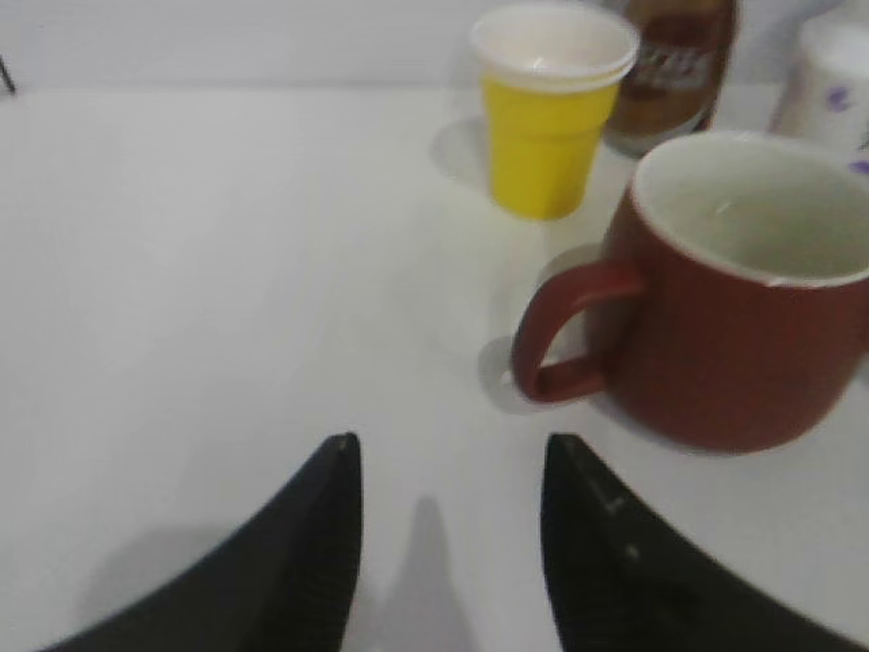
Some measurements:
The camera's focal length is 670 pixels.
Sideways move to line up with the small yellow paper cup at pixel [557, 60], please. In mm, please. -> 56 millimeters right
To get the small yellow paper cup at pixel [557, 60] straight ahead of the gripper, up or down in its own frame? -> up
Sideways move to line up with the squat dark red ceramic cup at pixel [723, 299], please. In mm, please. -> 77 millimeters right
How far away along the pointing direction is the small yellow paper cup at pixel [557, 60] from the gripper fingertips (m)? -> 0.251 meters
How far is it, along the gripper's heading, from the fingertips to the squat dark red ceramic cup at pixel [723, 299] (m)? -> 0.077 meters
